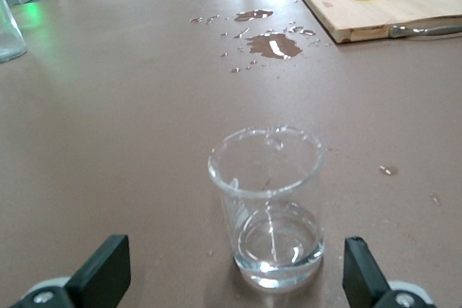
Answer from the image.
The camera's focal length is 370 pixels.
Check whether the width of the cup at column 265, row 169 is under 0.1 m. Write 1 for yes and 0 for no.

1

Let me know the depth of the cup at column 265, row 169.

About 0.239 m

